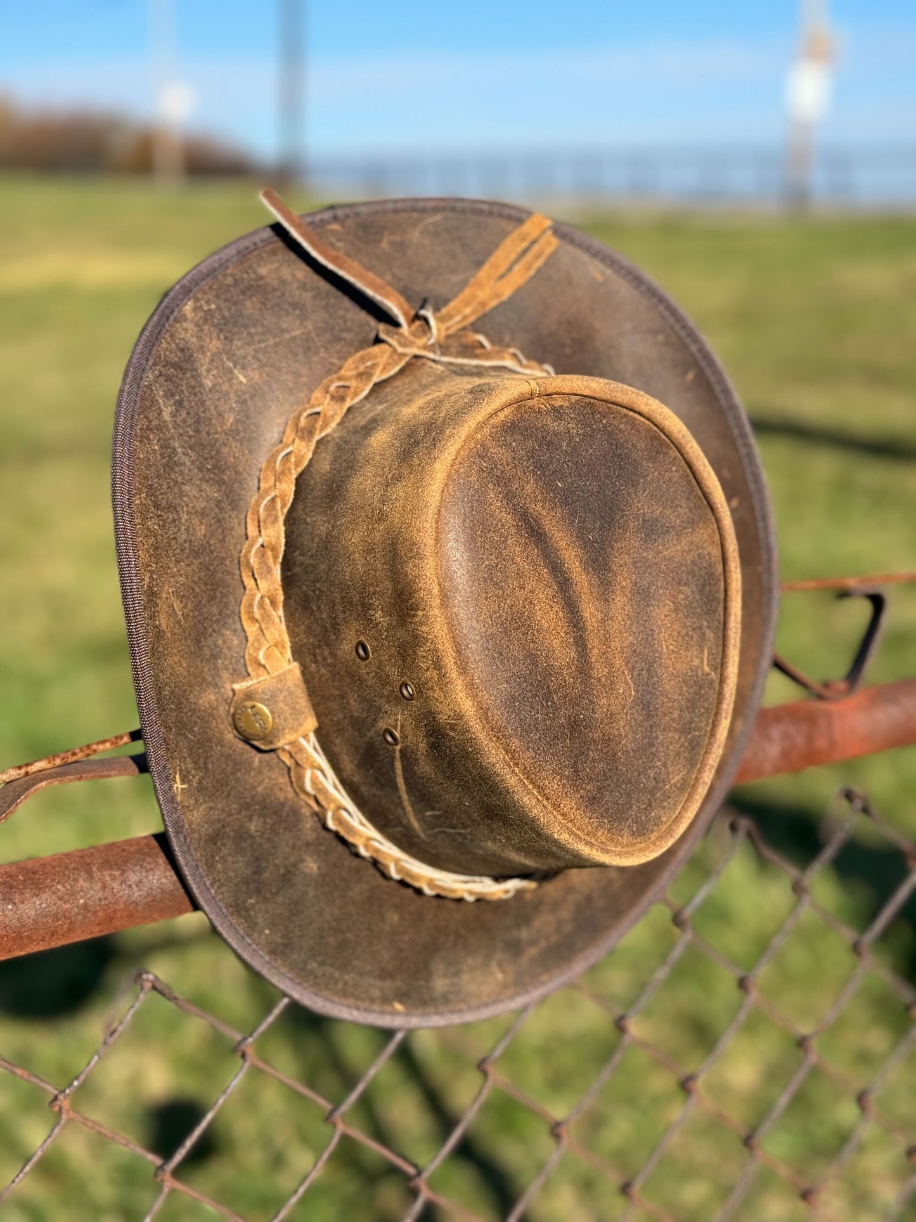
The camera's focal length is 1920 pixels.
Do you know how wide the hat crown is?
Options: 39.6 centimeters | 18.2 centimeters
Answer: 18.2 centimeters
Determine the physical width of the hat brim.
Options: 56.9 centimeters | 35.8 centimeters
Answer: 35.8 centimeters
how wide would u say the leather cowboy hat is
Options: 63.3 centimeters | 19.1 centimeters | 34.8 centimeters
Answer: 34.8 centimeters
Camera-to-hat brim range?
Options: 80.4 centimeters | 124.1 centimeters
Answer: 80.4 centimeters
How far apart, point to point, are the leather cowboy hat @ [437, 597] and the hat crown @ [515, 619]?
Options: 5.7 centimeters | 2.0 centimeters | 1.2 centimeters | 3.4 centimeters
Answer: 3.4 centimeters
